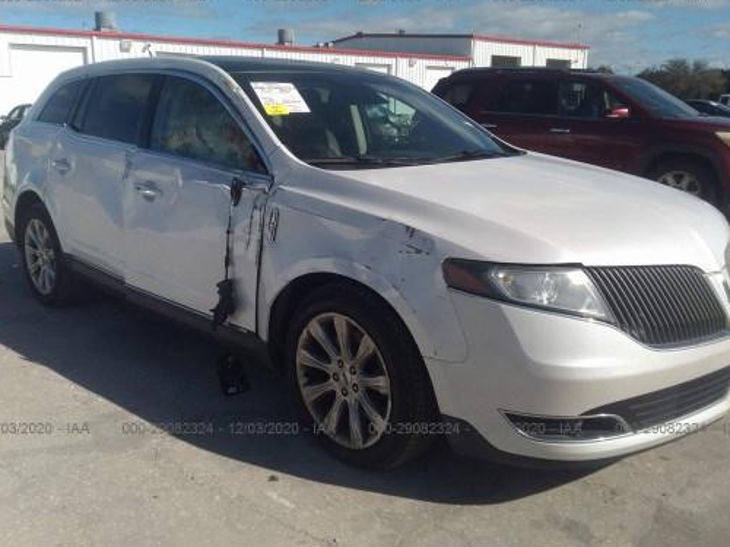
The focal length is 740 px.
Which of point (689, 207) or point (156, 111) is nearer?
point (689, 207)

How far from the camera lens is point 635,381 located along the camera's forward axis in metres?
2.70

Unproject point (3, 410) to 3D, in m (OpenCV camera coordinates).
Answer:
(-1.85, 0.70, 3.82)

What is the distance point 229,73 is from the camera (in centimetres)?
391

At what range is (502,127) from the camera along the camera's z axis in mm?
9360

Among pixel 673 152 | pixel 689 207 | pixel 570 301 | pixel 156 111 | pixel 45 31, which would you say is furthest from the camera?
pixel 45 31

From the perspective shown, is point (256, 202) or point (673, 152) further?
point (673, 152)

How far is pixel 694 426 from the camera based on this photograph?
296 centimetres

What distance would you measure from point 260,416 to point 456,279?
1559mm

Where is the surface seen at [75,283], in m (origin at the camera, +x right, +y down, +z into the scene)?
(-2.04, 0.07, 5.21)

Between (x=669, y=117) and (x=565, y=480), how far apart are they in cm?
676

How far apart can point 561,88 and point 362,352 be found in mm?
7110

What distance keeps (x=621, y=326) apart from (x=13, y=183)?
15.6ft

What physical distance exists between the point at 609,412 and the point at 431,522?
81 centimetres

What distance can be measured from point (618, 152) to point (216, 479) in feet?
23.1

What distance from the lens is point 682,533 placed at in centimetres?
289

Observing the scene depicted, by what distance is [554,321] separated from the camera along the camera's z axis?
2.61 m

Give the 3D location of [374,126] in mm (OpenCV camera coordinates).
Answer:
(52, -814, 4075)

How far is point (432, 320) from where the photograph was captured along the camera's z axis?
9.07 ft

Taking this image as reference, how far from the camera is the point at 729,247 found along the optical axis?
343 centimetres

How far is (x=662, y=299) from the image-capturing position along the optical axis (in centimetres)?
283

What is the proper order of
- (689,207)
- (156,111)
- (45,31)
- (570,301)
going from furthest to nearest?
(45,31)
(156,111)
(689,207)
(570,301)

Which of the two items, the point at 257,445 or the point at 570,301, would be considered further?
the point at 257,445
